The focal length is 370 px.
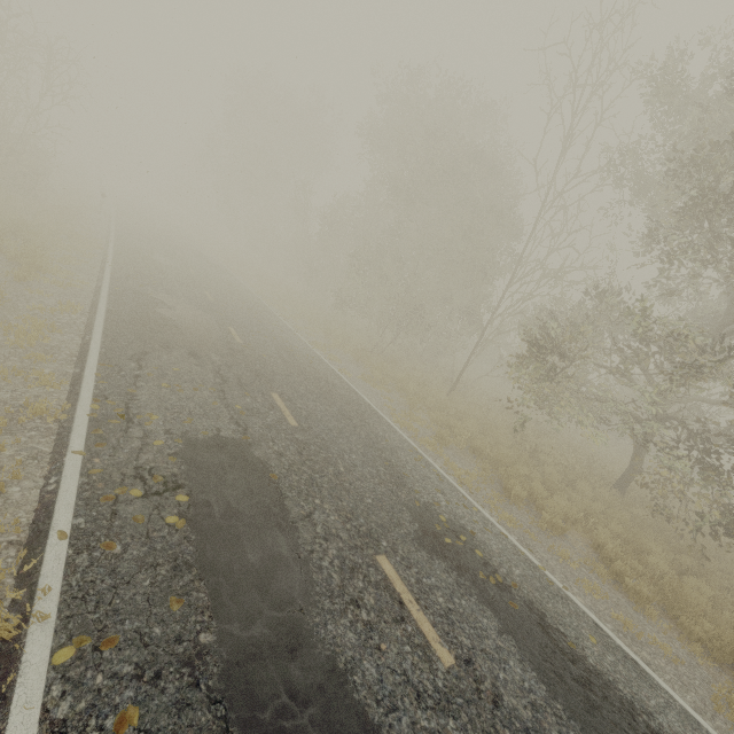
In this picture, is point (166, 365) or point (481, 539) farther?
point (166, 365)

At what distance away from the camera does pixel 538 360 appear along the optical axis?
11.6m

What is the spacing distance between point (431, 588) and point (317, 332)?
50.7ft

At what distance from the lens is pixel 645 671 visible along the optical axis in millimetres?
5398

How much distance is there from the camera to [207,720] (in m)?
2.83

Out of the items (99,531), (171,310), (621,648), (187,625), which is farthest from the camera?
(171,310)

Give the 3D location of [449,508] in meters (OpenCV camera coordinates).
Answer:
(1.65, 2.85, 7.39)

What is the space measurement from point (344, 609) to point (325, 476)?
2.53m

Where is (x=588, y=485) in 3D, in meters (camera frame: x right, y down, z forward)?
(7.76, 4.15, 12.84)

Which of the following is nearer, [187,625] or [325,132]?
[187,625]

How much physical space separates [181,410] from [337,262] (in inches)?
860

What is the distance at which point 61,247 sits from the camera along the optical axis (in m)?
14.3

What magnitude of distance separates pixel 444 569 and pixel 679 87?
50.5ft

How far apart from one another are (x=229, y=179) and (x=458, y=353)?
104 feet

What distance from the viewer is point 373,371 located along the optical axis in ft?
48.6

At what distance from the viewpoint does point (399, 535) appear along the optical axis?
19.2 ft

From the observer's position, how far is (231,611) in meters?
3.67

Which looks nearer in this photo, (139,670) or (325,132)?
(139,670)

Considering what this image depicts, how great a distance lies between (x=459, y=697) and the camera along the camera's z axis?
3.75 meters

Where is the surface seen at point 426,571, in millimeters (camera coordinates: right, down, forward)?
(853, 2957, 5301)

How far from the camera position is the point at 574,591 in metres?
6.85

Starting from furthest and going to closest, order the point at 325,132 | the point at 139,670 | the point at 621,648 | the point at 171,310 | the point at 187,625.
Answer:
the point at 325,132
the point at 171,310
the point at 621,648
the point at 187,625
the point at 139,670
